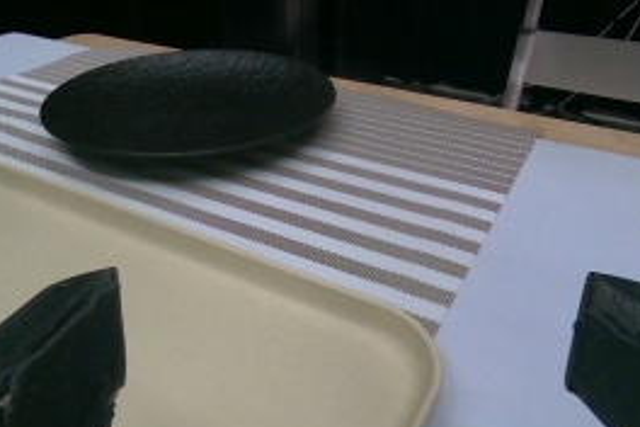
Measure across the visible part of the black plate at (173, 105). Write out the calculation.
Actual span ≈ 20.3 cm
Opposite edges: (42, 104), (330, 104)
Span in pixels = 330 − 42 = 288 px
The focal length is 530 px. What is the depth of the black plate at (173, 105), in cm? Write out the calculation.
Distance from the camera = focal length × actual span ÷ span in pixels = 530 × 20.3 ÷ 288 = 37.4 cm
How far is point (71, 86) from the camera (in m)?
0.401
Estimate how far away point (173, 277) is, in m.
0.246
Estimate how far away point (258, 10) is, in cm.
145.9
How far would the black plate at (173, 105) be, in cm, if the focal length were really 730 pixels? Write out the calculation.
Distance from the camera = focal length × actual span ÷ span in pixels = 730 × 20.3 ÷ 288 = 51.5 cm
